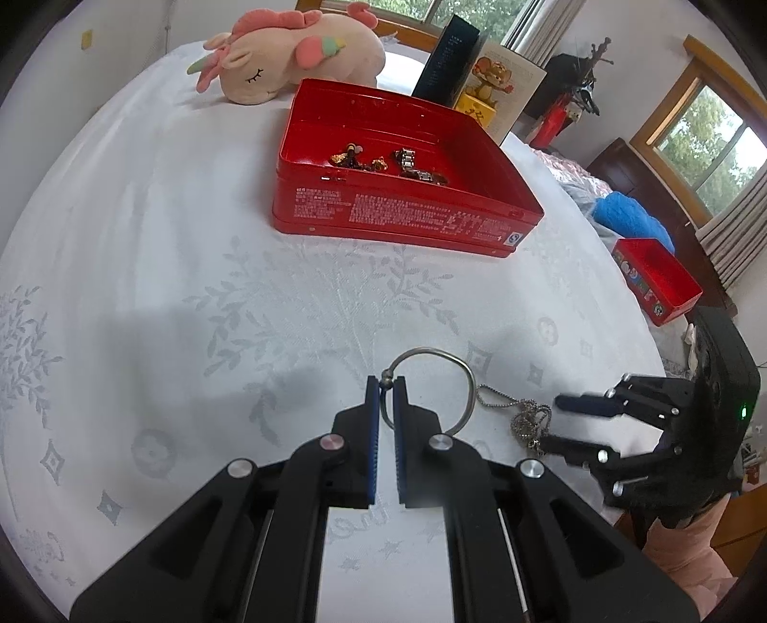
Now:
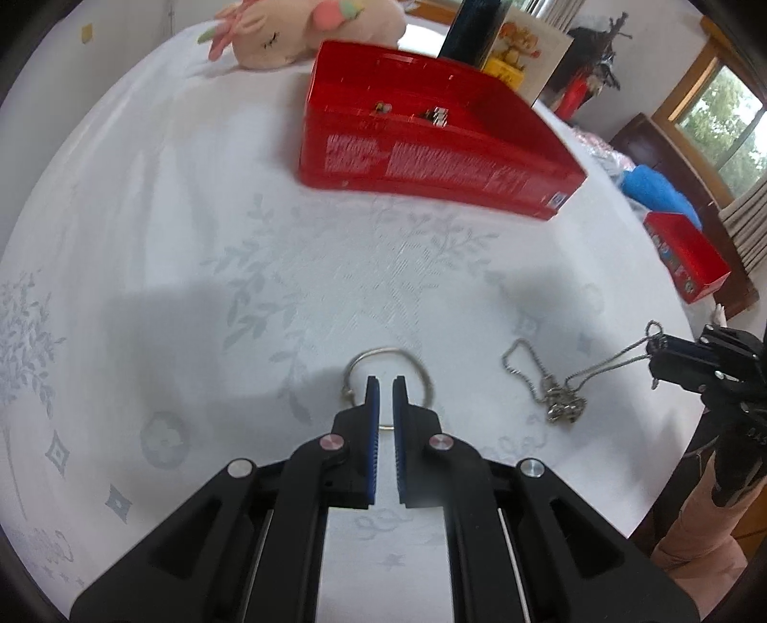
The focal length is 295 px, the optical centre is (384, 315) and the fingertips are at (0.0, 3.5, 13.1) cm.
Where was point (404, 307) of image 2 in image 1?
[360, 344]
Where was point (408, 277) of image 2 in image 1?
[364, 317]
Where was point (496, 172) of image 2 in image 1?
[452, 217]
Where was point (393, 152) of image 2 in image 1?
[355, 202]
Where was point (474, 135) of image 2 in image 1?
[432, 183]
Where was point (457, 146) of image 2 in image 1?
[414, 195]
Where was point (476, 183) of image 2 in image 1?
[433, 227]
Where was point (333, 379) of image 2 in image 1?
[298, 407]
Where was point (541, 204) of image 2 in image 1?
[498, 243]
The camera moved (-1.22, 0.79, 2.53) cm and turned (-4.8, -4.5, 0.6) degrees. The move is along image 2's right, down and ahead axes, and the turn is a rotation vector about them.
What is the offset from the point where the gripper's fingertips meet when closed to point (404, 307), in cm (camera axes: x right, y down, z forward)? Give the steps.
In image 1: (360, 344)
Lens distortion: small
With the camera's turn undone = (360, 344) rotated by (4.8, 4.5, -0.6) degrees = (383, 319)
Disparity in x = 383 - 404 = -21 px
Pixels from centre = 383 - 384 = -1 px
Depth = (focal length * move right - pixels from centre * move ahead) / disparity = (295 * (-1.22) - (-1) * 2.53) / (-21) = (-359.9 - (-2.53)) / (-21) = -357.37 / (-21) = 17.0 cm
Right of the camera = (x - centre x) * depth / focal length = (404 - 384) * 17.0 / 295 = 1.2 cm
Down from the camera = (y - centre y) * depth / focal length = (307 - 315) * 17.0 / 295 = -0.5 cm
Offset = (right, down, depth) - fingertips = (1.2, -0.5, 17.0) - (0.0, 3.5, 13.1) = (1.2, -4.0, 3.9) cm
Between the fingers? no
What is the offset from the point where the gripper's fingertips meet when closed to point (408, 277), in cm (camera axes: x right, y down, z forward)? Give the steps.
In image 1: (364, 317)
Lens distortion: small
With the camera's turn undone = (364, 317) rotated by (4.8, 4.5, -0.6) degrees = (387, 292)
Disparity in x = 387 - 408 = -21 px
Pixels from centre = 387 - 384 = 3 px
Depth = (focal length * move right - pixels from centre * move ahead) / disparity = (295 * (-1.22) - 3 * 2.53) / (-21) = (-359.9 - 7.59) / (-21) = -367.49 / (-21) = 17.5 cm
Right of the camera = (x - centre x) * depth / focal length = (408 - 384) * 17.5 / 295 = 1.4 cm
Down from the camera = (y - centre y) * depth / focal length = (277 - 315) * 17.5 / 295 = -2.3 cm
Offset = (right, down, depth) - fingertips = (1.4, -2.3, 17.5) - (0.0, 3.5, 13.1) = (1.4, -5.8, 4.4) cm
Between the fingers? no
